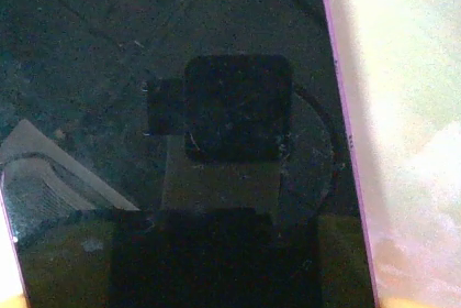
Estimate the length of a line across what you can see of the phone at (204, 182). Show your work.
Physical size: about 6.8 cm
Edges: (9, 219), (350, 155)
Apparent size = sqrt((350 - 9)^2 + (219 - 155)^2) = 347 px
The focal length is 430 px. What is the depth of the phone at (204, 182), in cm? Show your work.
Distance = focal length * physical size / apparent size = 430 * 6.8 / 347 = 8.4 cm
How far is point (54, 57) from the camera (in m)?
0.081
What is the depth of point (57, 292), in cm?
8.4
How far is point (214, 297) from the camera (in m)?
0.083
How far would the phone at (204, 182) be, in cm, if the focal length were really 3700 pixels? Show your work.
Distance = focal length * physical size / apparent size = 3700 * 6.8 / 347 = 72.5 cm
